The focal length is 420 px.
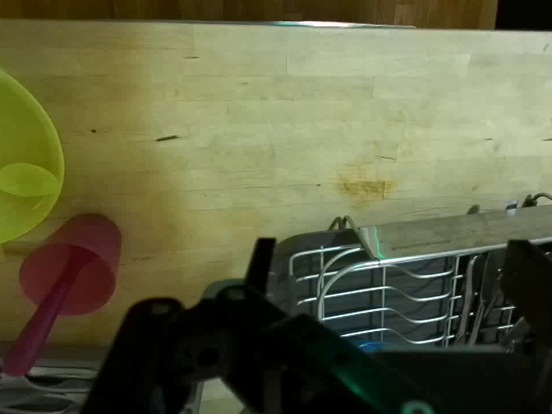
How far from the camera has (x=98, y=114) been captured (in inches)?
16.38

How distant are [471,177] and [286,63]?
25.9cm

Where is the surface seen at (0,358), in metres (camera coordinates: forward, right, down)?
(0.482, -0.297, 0.164)

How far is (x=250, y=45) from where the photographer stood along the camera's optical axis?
40.6 cm

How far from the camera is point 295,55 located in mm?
414

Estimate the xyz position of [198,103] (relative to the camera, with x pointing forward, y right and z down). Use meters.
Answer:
(0.422, -0.076, -0.101)

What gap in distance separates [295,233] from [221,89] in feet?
0.59

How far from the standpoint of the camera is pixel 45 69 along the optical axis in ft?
1.30

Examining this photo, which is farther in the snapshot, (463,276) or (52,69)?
(463,276)

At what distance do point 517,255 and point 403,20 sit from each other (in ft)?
4.09

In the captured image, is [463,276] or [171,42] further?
[463,276]

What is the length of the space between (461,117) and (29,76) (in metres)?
0.43

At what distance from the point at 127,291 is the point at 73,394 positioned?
12.9cm

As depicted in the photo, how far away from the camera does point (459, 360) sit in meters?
0.09

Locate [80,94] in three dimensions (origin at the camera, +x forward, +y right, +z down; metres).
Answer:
(0.407, -0.180, -0.104)

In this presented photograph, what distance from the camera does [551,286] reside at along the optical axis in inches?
4.80

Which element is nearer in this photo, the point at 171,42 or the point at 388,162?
the point at 171,42

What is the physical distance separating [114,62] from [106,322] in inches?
11.54

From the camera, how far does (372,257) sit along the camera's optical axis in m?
0.39

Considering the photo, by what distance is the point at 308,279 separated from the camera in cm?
46.9

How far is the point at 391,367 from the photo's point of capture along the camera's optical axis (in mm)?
81
